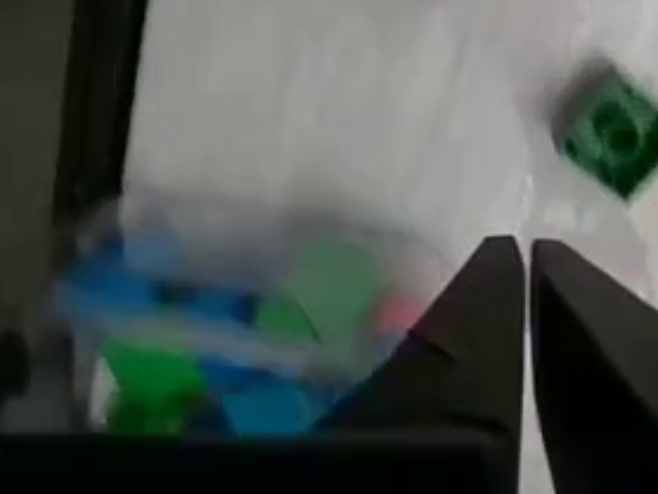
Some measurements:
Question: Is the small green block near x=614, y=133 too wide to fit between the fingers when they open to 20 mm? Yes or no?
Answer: yes

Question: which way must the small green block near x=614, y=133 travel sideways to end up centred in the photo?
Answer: left

